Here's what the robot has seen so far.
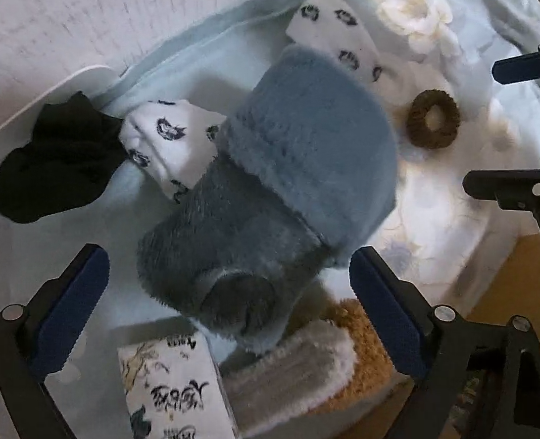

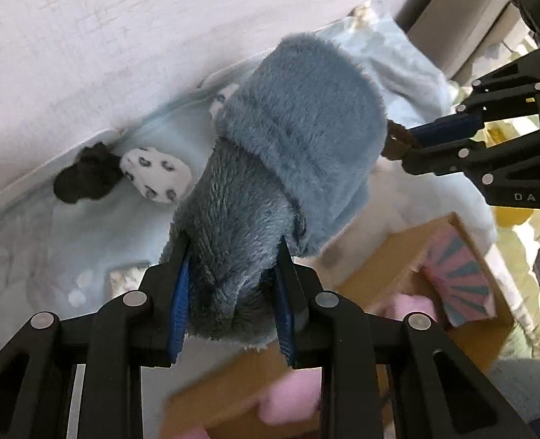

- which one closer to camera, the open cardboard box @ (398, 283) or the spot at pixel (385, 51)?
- Comparing the open cardboard box @ (398, 283) and the spot at pixel (385, 51), the smaller distance from the camera belongs to the open cardboard box @ (398, 283).
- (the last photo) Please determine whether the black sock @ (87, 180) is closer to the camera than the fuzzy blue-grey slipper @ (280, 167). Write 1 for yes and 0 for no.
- 0
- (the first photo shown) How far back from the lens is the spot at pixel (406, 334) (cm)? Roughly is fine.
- Looking through the camera, the spot at pixel (406, 334) is about 8cm away.
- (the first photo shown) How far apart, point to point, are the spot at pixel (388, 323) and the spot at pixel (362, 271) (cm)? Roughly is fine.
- The actual distance between the spot at pixel (388, 323) and the spot at pixel (362, 271) is close to 2cm.
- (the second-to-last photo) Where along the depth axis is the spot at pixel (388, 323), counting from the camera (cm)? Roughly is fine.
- The picture puts the spot at pixel (388, 323) at a depth of 9cm.
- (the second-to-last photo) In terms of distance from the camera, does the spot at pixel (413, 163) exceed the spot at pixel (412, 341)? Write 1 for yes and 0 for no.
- 1
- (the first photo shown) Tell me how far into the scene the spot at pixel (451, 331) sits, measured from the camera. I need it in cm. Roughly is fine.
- Measured from the camera, the spot at pixel (451, 331) is 7cm away.
